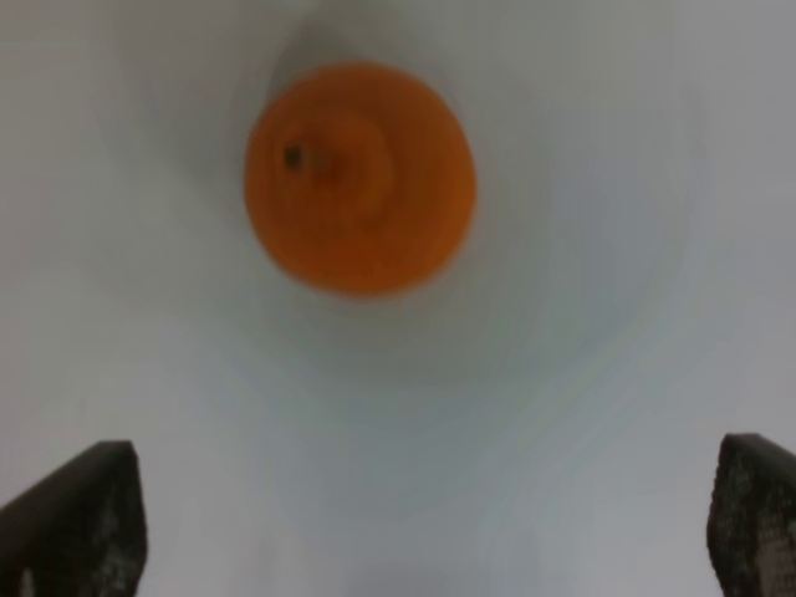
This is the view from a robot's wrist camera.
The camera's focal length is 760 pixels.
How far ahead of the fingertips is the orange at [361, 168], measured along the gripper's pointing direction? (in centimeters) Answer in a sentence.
In the gripper's forward direction, the gap from the tips to the orange at [361, 168] measures 13.0 cm.

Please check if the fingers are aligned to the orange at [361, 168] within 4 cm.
yes

